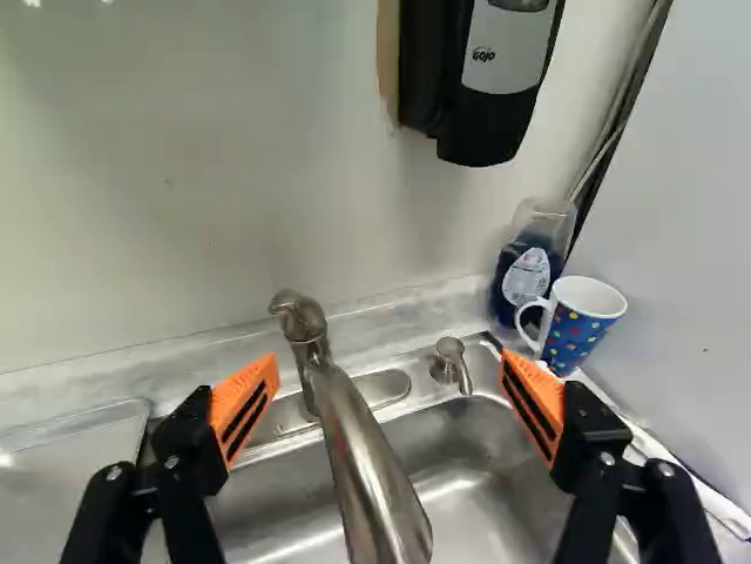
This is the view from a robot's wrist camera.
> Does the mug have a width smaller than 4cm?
No.
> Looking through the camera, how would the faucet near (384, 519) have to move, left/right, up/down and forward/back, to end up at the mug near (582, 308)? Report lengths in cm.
Right: 26.5cm, up: 10.8cm, forward: 21.8cm.
